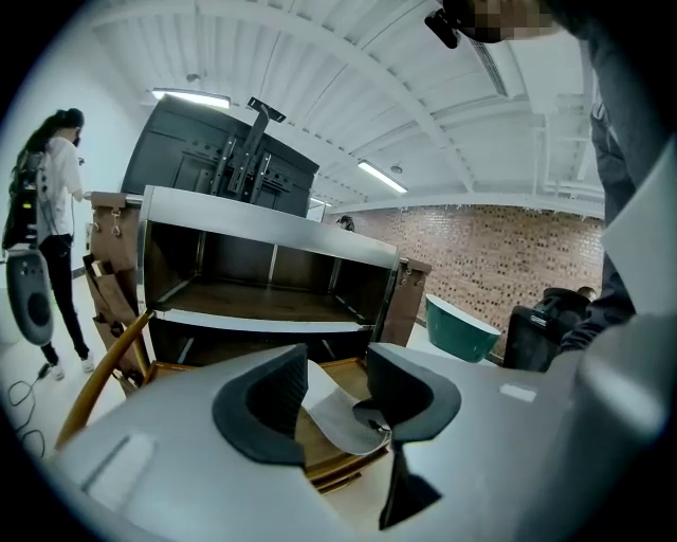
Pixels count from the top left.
In camera coordinates, the spot at (377, 234) has a depth of 4.43 m.
Compared with the spot at (367, 131), the spot at (354, 191) is farther from the lens by 2.51 m.
Out of the spot at (358, 181) and the spot at (306, 220), closest to the camera is the spot at (306, 220).
Along the camera's viewing axis, the spot at (354, 165) is 3.17 m out.
In this image, the depth of the spot at (414, 141) is roughly 1.99 m.
The Euclidean distance from the spot at (354, 191) to the spot at (306, 220) measures 4.82 m.
